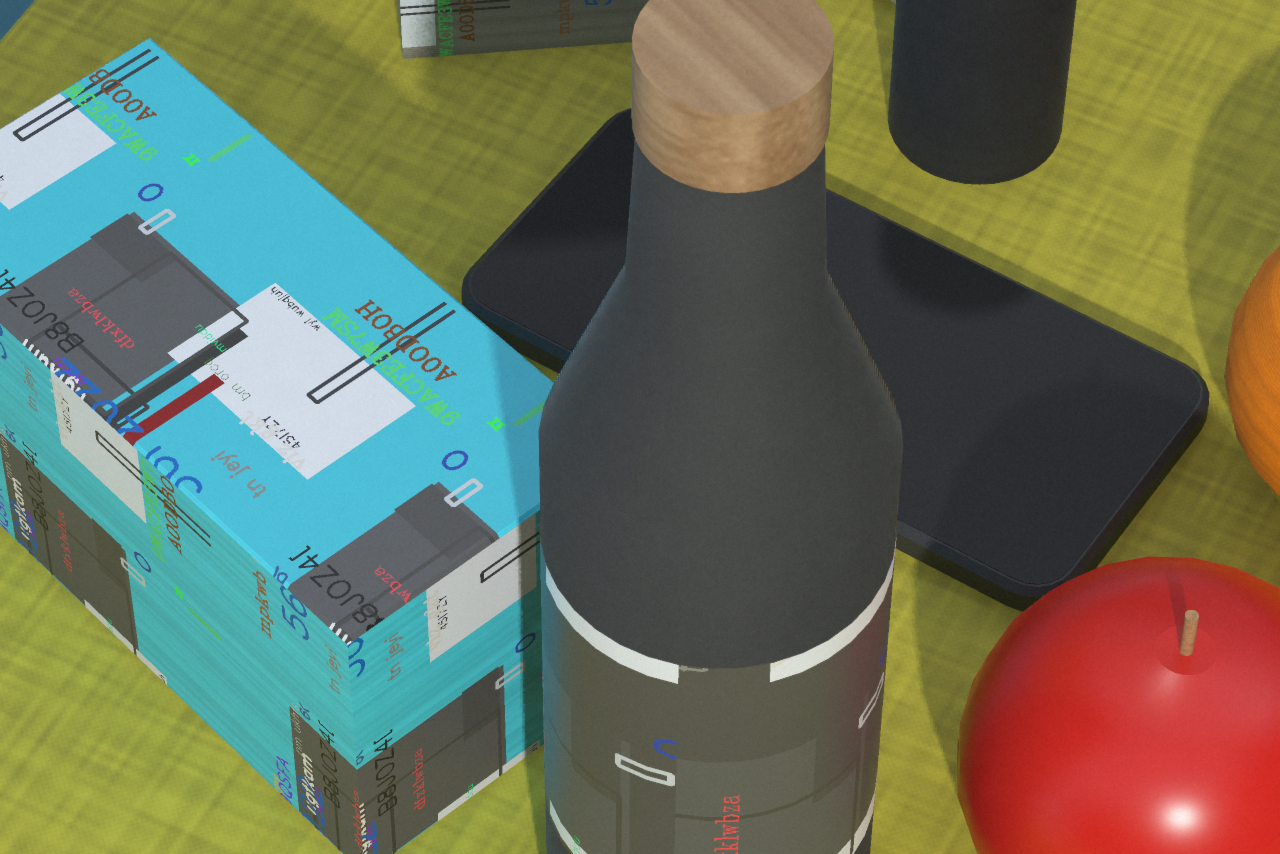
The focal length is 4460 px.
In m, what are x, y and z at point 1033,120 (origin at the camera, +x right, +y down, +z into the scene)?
(0.083, -0.065, 0.946)

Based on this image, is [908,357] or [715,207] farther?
[908,357]

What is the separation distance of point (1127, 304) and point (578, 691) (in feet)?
0.733

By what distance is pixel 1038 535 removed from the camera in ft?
2.906

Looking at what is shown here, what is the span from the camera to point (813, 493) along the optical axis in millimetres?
711

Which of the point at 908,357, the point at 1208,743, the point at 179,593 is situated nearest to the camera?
the point at 1208,743

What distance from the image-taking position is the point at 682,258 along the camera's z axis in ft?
2.228

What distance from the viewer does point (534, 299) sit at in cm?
92.5

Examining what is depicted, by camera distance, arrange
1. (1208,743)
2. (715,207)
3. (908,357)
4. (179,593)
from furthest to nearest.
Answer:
(908,357), (179,593), (1208,743), (715,207)

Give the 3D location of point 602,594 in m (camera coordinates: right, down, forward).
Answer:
(-0.006, 0.027, 0.728)

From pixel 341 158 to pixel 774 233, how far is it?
0.300 metres

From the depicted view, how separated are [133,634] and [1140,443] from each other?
0.675 ft

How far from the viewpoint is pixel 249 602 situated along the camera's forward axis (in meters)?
0.812

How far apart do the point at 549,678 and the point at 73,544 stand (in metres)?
0.139

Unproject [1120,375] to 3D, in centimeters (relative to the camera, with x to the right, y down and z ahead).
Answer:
(9.8, -1.1, 91.2)

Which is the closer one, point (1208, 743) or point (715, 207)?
point (715, 207)

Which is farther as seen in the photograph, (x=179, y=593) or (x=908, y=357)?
(x=908, y=357)

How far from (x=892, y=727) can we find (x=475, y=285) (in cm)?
13.5

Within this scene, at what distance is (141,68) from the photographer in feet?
2.869

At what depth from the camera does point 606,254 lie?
0.933 metres

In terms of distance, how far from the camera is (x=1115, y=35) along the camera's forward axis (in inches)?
38.81

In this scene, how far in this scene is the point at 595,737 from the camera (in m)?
0.761

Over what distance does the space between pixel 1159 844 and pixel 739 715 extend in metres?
0.088
